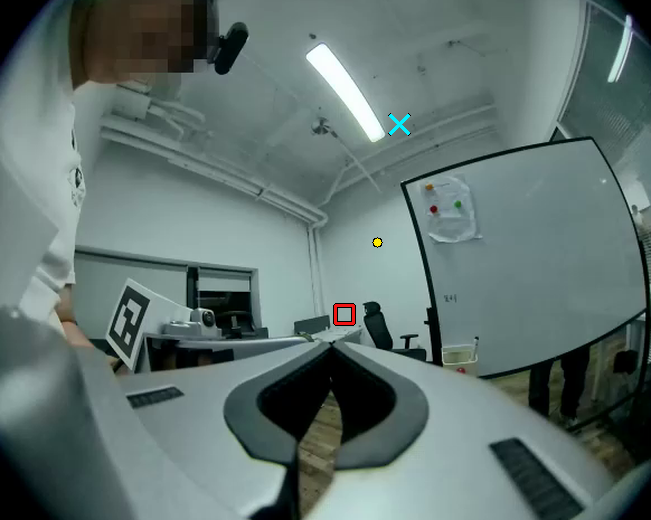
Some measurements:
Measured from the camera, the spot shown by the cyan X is 2.1 m away.
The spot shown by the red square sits 2.9 m from the camera.
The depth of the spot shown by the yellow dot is 2.7 m.
